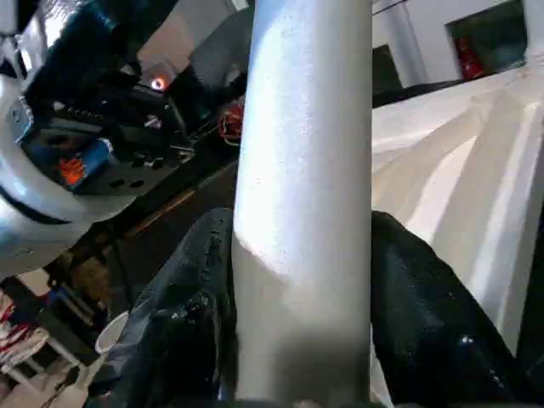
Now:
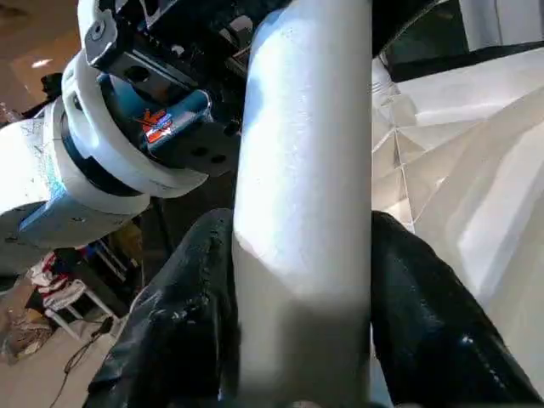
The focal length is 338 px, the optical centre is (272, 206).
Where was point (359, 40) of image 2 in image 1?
moved
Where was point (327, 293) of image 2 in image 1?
moved
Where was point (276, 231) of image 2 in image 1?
moved
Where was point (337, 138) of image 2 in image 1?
moved
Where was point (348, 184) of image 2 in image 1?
moved
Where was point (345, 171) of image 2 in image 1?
moved
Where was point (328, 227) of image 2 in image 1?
moved
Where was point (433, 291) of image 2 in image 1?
on the gripper
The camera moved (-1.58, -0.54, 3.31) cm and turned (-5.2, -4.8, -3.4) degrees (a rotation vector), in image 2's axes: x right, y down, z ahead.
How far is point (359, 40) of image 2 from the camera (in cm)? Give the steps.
Same point in image 1: it moved, so can't triangulate
Depth ≈ 9.9 cm
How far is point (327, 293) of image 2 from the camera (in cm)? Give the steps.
Same point in image 1: it moved, so can't triangulate
Depth ≈ 8.3 cm
